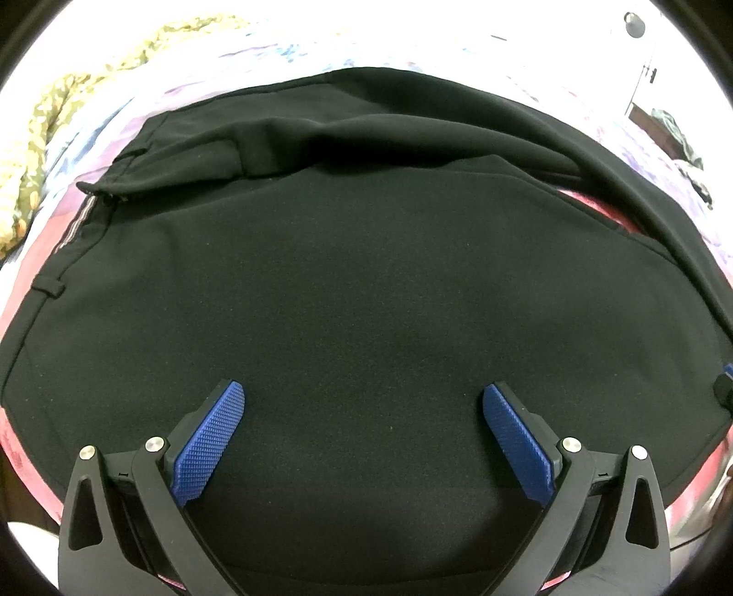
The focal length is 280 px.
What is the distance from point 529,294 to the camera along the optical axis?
122 mm

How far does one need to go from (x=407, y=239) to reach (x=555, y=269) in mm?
84

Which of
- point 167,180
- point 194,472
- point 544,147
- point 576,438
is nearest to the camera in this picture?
point 194,472

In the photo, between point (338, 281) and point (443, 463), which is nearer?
point (443, 463)

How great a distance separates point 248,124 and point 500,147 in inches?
6.67

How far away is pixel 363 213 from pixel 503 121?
0.512 feet

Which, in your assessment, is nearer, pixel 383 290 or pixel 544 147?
pixel 383 290

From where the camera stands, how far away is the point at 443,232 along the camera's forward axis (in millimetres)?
137

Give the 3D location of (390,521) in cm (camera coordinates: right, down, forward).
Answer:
(1.0, 8.0, 8.1)

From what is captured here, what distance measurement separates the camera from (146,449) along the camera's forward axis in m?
0.06

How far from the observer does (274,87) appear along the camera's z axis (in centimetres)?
23.5

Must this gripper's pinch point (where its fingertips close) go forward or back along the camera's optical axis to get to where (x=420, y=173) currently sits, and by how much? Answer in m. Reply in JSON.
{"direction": "forward", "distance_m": 0.026}

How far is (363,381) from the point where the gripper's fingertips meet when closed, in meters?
0.02

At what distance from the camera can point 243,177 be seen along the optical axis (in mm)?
157

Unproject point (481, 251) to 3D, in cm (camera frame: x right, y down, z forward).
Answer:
(5.9, -2.6, 13.2)

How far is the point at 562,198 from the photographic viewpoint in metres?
0.15

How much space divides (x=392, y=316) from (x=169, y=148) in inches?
7.80

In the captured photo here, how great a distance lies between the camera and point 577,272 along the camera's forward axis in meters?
0.13

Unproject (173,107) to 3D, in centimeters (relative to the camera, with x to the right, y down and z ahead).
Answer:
(-26.4, -27.5, 25.4)

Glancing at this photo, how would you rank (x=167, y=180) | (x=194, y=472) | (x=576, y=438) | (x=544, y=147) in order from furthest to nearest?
(x=544, y=147) → (x=167, y=180) → (x=576, y=438) → (x=194, y=472)

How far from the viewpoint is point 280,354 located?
0.11 meters

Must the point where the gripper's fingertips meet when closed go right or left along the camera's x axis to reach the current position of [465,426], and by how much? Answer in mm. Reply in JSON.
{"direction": "right", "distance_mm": 41}

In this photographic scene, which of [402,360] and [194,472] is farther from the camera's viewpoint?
[402,360]

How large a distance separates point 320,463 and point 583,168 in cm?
27.0

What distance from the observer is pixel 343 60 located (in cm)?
32.3

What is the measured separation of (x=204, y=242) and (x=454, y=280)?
13.1cm

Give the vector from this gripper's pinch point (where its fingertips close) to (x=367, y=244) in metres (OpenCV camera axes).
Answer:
(0.002, -0.063, 0.003)
